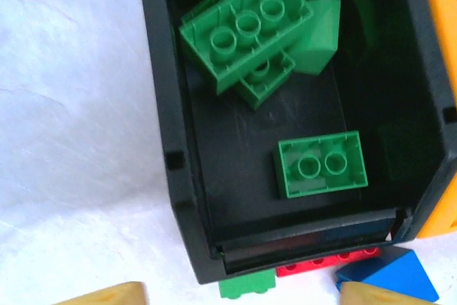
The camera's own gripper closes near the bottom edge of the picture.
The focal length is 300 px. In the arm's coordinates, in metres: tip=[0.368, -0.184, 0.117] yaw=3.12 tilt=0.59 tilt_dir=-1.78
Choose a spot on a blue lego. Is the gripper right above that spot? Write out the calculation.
Blue lego: at (399, 272)
Going straight down, the gripper lands at: (228, 270)
Offset right in the picture ≈ 0.095 m
Offset up in the picture ≈ -0.005 m
Picture right, in the arm's axes = (cos(yaw), sin(yaw)) = (cos(3.12), sin(3.12)) = (-1.000, 0.022)
Picture up, in the arm's axes = (-sin(yaw), cos(yaw)) = (-0.022, -1.000)
Move = offset right × picture right + offset up × picture up = 0.095 × (-1.000, 0.022) + (-0.005) × (-0.022, -1.000) = (-0.095, 0.007) m
Target = tip + move = (0.368, -0.184) + (-0.095, 0.007) = (0.273, -0.177) m
Length of the move = √((-0.095)² + 0.007²) = 0.095 m
Lined up (within 0.02 m)? 0.095 ≥ 0.02, so no
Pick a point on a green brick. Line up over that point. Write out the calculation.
Green brick: at (259, 84)
Going straight down, the gripper lands at: (228, 270)
Offset right in the picture ≈ 0.020 m
Offset up in the picture ≈ 0.104 m
Picture right, in the arm's axes = (cos(yaw), sin(yaw)) = (cos(3.12), sin(3.12)) = (-1.000, 0.022)
Picture up, in the arm's axes = (-sin(yaw), cos(yaw)) = (-0.022, -1.000)
Move = offset right × picture right + offset up × picture up = 0.020 × (-1.000, 0.022) + 0.104 × (-0.022, -1.000) = (-0.022, -0.104) m
Target = tip + move = (0.368, -0.184) + (-0.022, -0.104) = (0.346, -0.288) m
Length of the move = √((-0.022)² + (-0.104)²) = 0.106 m
Lined up already (within 0.02 m)? 0.106 ≥ 0.02, so no
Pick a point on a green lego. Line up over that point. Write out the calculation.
Green lego: at (257, 283)
Going straight down, the gripper lands at: (228, 270)
Offset right in the picture ≈ 0.017 m
Offset up in the picture ≈ -0.010 m
Picture right, in the arm's axes = (cos(yaw), sin(yaw)) = (cos(3.12), sin(3.12)) = (-1.000, 0.022)
Picture up, in the arm's axes = (-sin(yaw), cos(yaw)) = (-0.022, -1.000)
Move = offset right × picture right + offset up × picture up = 0.017 × (-1.000, 0.022) + (-0.010) × (-0.022, -1.000) = (-0.017, 0.010) m
Target = tip + move = (0.368, -0.184) + (-0.017, 0.010) = (0.351, -0.174) m
Length of the move = √((-0.017)² + 0.010²) = 0.01972 m
Lined up already (within 0.02 m)? 0.01972 < 0.02, so yes
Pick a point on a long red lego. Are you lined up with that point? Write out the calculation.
Long red lego: at (350, 257)
Going straight down, the gripper lands at: (228, 270)
Offset right in the picture ≈ 0.072 m
Offset up in the picture ≈ 0.003 m
Picture right, in the arm's axes = (cos(yaw), sin(yaw)) = (cos(3.12), sin(3.12)) = (-1.000, 0.022)
Picture up, in the arm's axes = (-sin(yaw), cos(yaw)) = (-0.022, -1.000)
Move = offset right × picture right + offset up × picture up = 0.072 × (-1.000, 0.022) + 0.003 × (-0.022, -1.000) = (-0.072, -0.001) m
Target = tip + move = (0.368, -0.184) + (-0.072, -0.001) = (0.296, -0.185) m
Length of the move = √((-0.072)² + (-0.001)²) = 0.072 m
Lined up (within 0.02 m)? 0.072 ≥ 0.02, so no
